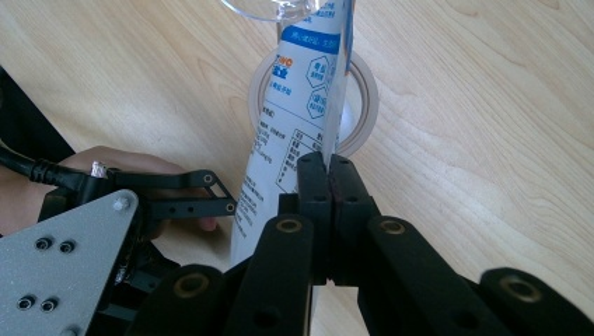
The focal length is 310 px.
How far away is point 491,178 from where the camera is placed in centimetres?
27.5

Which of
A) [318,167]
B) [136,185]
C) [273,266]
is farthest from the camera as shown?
[136,185]

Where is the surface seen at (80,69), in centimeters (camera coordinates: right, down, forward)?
(-19.7, -9.1, 27.5)

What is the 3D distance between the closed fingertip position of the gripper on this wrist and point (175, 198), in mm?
109

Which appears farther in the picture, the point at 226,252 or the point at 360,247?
the point at 226,252

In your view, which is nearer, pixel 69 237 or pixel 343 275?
pixel 343 275

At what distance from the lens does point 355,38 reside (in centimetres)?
27.9

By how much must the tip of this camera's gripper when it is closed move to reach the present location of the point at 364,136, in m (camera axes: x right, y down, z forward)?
(0.033, -0.028, 0.071)

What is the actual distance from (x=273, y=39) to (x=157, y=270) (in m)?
0.214

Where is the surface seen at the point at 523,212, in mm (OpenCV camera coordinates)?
(207, 39, 274)

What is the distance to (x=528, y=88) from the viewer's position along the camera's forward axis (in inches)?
10.94

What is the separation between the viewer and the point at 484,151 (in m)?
0.276

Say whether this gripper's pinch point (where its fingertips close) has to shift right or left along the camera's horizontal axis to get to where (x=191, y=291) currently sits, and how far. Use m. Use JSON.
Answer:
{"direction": "left", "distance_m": 0.029}

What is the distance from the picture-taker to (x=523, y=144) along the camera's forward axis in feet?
0.905

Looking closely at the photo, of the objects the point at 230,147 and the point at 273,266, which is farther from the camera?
the point at 230,147

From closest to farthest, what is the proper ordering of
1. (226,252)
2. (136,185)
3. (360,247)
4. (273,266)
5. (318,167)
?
(273,266) < (360,247) < (318,167) < (136,185) < (226,252)

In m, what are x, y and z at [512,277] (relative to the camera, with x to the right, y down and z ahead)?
(0.043, 0.022, 0.060)

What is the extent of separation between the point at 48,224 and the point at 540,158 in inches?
14.12

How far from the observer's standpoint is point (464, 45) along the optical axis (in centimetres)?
27.9

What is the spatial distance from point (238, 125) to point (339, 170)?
188 mm

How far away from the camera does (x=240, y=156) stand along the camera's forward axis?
273mm

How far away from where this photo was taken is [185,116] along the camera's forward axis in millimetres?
274

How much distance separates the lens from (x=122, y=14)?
278 millimetres

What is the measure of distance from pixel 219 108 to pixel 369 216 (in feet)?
0.731

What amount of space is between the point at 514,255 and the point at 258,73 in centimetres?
27.4

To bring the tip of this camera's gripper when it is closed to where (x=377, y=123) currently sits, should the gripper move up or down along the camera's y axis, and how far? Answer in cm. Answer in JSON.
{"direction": "up", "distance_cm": 4.9}
